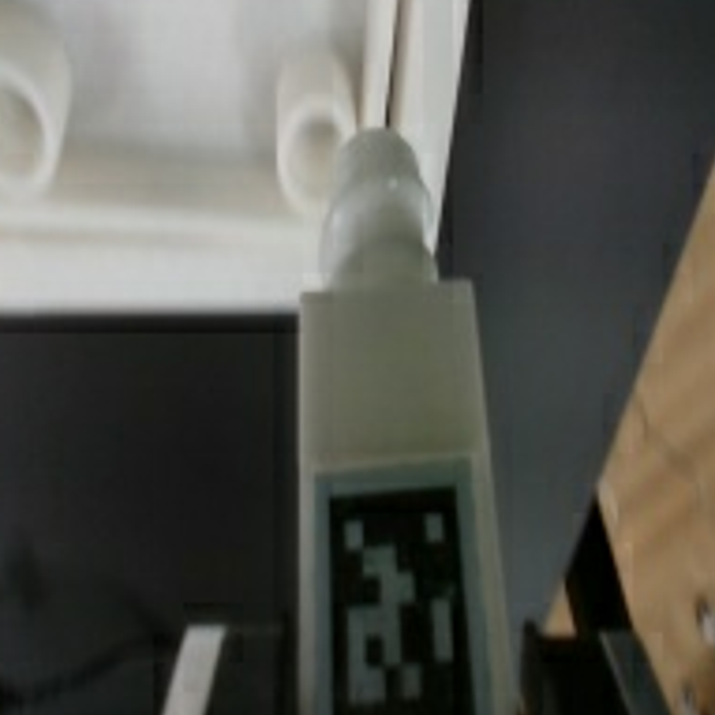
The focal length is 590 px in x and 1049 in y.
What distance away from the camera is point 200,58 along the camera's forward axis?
244 mm

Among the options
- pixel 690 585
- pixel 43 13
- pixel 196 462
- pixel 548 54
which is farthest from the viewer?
pixel 690 585

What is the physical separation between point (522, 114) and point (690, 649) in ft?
8.561

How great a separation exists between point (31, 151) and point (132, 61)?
4.4 cm

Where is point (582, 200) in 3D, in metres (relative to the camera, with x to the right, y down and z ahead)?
(0.114, -0.045, 0.297)

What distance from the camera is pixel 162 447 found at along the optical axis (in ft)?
1.113

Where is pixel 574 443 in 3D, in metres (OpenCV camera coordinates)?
(0.141, 0.031, 0.381)

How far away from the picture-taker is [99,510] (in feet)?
1.170

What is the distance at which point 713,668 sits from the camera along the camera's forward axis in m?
2.505

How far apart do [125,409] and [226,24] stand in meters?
0.144

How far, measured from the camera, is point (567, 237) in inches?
12.06

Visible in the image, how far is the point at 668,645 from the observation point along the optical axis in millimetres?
2384

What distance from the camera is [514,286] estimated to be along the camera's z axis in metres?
0.316

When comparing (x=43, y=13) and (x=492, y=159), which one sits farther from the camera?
(x=492, y=159)

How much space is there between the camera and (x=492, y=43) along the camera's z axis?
25.6cm

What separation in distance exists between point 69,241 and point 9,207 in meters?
0.025

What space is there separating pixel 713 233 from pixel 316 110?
159.4 centimetres

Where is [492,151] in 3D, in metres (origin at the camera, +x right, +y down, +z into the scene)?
(0.064, -0.055, 0.279)

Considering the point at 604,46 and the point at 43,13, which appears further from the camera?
the point at 604,46

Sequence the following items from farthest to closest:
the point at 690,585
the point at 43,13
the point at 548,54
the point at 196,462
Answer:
the point at 690,585 → the point at 196,462 → the point at 548,54 → the point at 43,13

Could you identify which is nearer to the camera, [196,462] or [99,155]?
[99,155]

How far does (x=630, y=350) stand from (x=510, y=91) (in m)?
0.141

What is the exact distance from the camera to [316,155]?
242 millimetres
